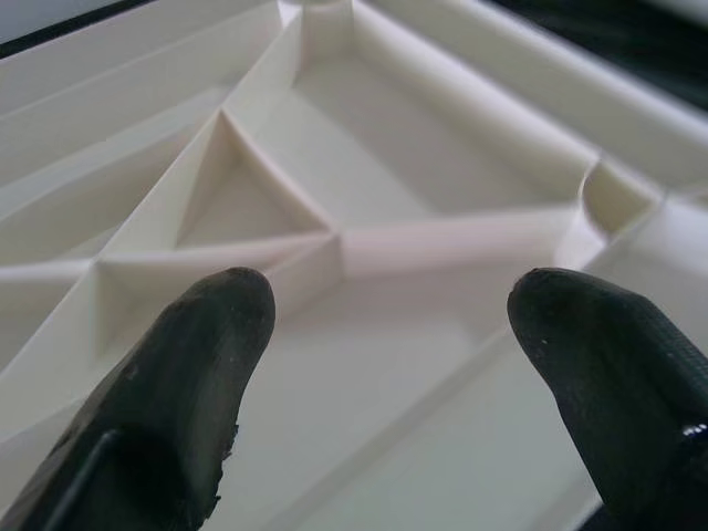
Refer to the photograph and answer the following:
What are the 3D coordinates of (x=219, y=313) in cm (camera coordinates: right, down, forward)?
(-2.3, 0.8, 7.4)

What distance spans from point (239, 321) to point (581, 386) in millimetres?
60

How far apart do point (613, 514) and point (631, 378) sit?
2.2 cm

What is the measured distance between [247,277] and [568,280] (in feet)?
0.21

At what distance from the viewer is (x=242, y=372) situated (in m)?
0.08

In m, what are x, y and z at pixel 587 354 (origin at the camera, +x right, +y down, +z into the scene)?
(0.038, 0.014, 0.074)

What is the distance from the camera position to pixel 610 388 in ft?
0.23

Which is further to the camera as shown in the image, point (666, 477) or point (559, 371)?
point (559, 371)

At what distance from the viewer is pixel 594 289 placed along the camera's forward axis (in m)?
0.08

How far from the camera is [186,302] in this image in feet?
0.24

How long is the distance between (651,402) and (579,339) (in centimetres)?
1.7

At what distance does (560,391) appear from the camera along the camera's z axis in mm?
84

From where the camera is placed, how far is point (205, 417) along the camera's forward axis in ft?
0.21

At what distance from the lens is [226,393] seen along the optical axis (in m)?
0.07

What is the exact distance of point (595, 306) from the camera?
0.07 metres

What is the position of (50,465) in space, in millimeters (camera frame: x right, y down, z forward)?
(-38, 24, 55)

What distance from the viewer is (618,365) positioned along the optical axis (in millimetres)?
67
